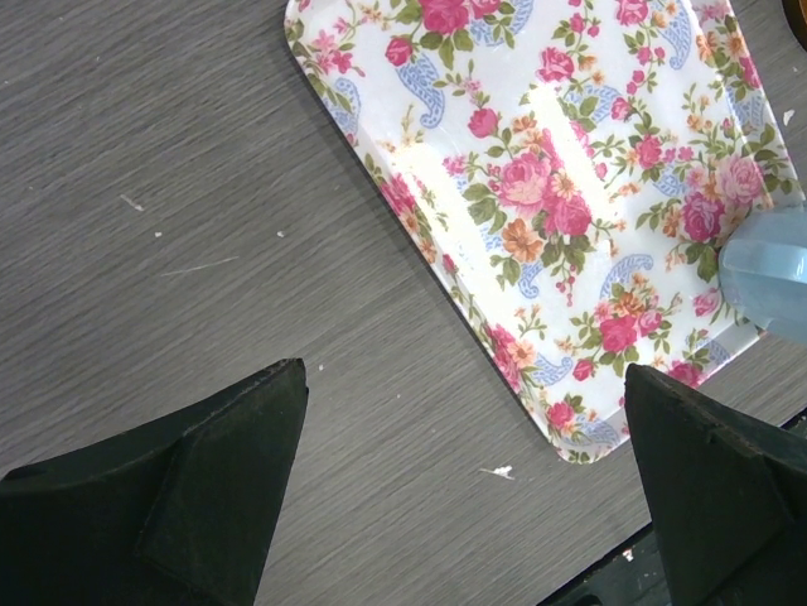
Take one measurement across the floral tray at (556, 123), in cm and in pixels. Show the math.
Actual size ≈ 21.3 cm
Opposite edges: (418, 247), (741, 35)
Apparent size = √((741 - 418)² + (247 - 35)²) = 386 px
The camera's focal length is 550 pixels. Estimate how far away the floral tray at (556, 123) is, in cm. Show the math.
Depth = focal length × actual size / apparent size = 550 × 21.3 / 386 = 30.3 cm
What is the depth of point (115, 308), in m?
0.262
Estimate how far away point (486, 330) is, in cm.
30.1
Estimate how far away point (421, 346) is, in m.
0.305
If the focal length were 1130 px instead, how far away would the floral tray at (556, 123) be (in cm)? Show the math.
Depth = focal length × actual size / apparent size = 1130 × 21.3 / 386 = 62.4 cm
